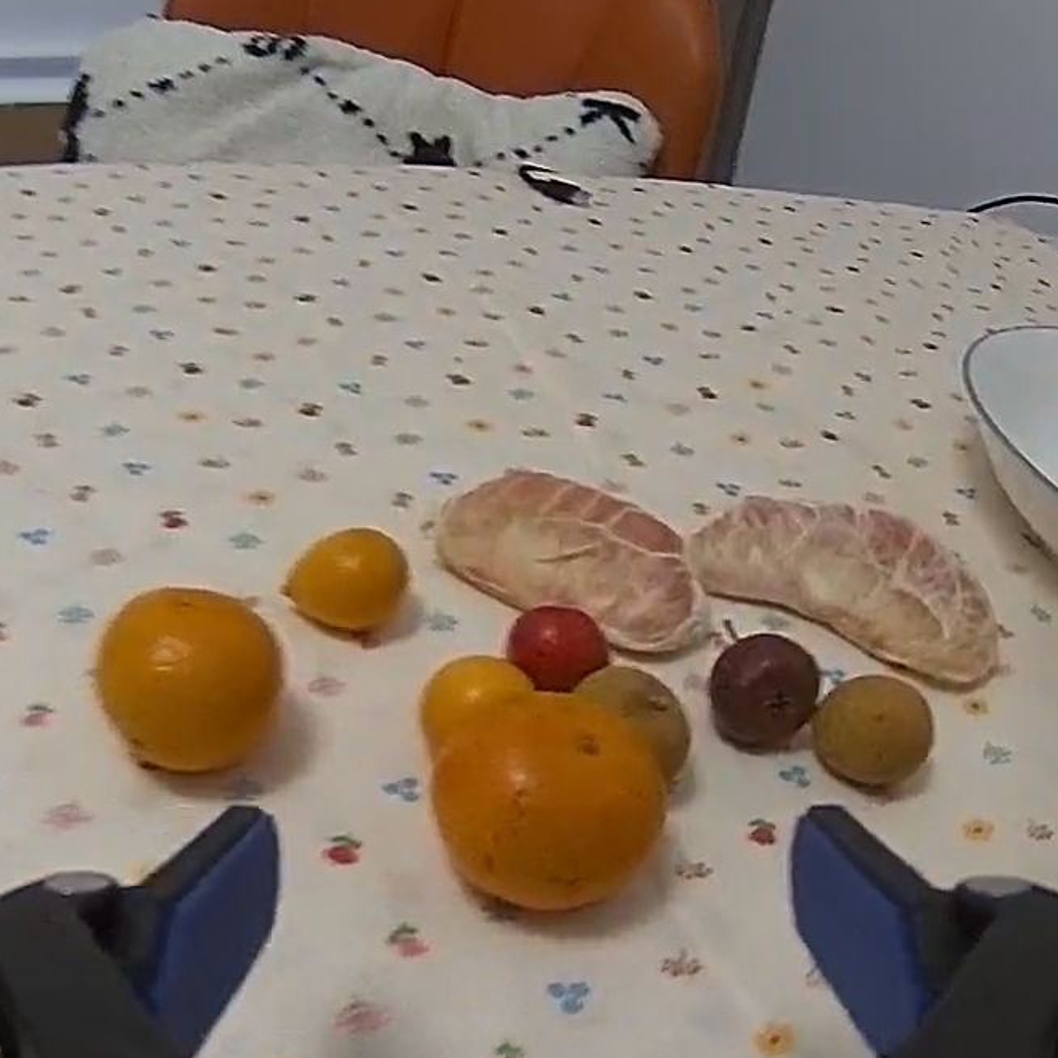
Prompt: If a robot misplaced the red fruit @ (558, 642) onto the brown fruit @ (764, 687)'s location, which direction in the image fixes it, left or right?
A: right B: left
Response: B: left

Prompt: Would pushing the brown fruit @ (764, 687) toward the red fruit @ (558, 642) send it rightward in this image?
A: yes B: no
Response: B: no

